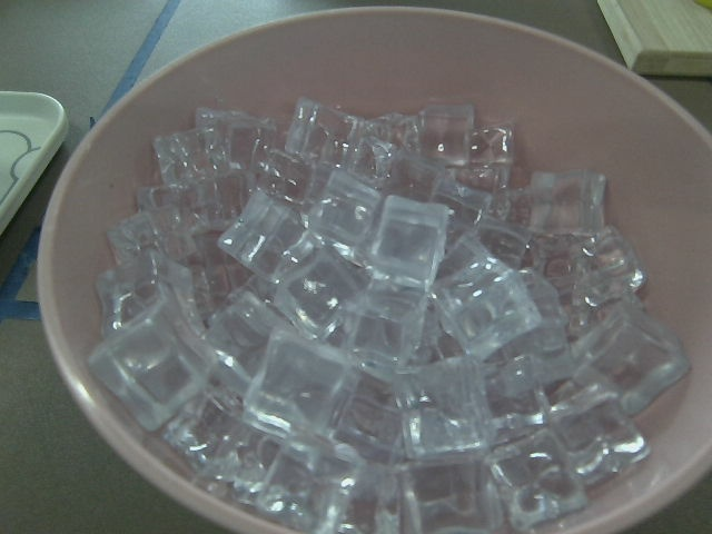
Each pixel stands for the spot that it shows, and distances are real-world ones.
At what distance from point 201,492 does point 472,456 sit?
0.07 metres

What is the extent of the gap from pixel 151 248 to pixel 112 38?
0.30 m

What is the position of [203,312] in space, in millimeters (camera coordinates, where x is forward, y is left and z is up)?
(173, 51, -14)

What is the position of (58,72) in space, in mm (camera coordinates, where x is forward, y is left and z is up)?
(357, 206, 137)

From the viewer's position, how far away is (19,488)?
0.627ft

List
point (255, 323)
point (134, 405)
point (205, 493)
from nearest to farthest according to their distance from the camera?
point (205, 493)
point (134, 405)
point (255, 323)

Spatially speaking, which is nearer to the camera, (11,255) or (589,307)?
(589,307)

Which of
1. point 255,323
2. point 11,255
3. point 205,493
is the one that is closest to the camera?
point 205,493

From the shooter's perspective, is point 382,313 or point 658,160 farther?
point 658,160

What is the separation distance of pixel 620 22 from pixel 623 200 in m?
0.25

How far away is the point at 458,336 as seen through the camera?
0.516ft

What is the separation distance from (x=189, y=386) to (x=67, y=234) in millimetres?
55

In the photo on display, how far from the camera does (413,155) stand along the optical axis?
0.720 feet

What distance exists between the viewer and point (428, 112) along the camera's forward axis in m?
0.23

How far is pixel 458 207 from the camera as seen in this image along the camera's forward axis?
20.9 centimetres

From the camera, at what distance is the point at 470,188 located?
212 mm

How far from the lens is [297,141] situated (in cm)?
20.8

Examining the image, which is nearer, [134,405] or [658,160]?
[134,405]

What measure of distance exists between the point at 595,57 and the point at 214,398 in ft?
0.59

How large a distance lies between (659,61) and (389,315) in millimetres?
310

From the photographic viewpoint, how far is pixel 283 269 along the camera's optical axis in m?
0.18

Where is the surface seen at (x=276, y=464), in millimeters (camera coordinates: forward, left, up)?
(127, 20, -48)

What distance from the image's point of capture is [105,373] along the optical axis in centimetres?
12.1
